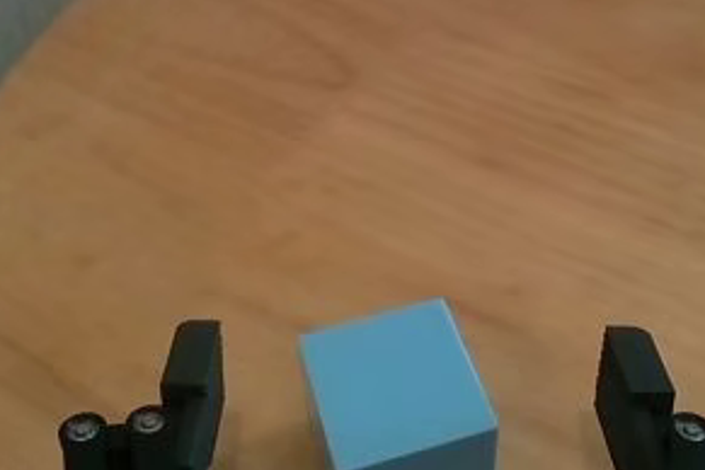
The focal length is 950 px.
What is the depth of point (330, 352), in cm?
17.8
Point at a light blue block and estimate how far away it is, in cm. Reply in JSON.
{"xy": [408, 422], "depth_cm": 16.6}
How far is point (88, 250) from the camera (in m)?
0.24
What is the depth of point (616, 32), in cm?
29.5
